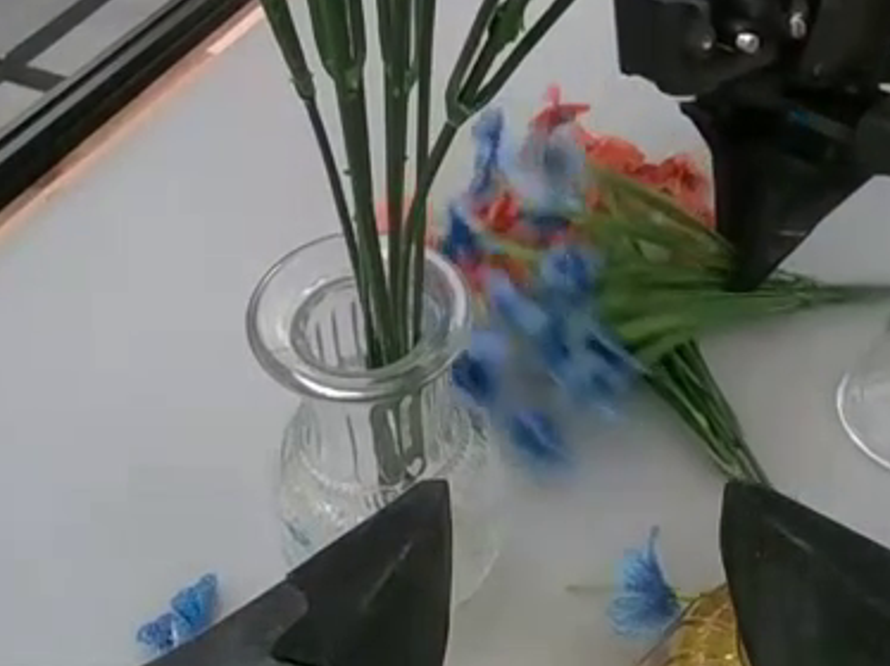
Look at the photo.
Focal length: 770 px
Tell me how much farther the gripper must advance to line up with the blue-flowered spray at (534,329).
22.7 centimeters
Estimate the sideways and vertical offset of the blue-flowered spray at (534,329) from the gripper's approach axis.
Left: 0.4 centimeters and down: 3.6 centimeters
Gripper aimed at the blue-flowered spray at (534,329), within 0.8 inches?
No
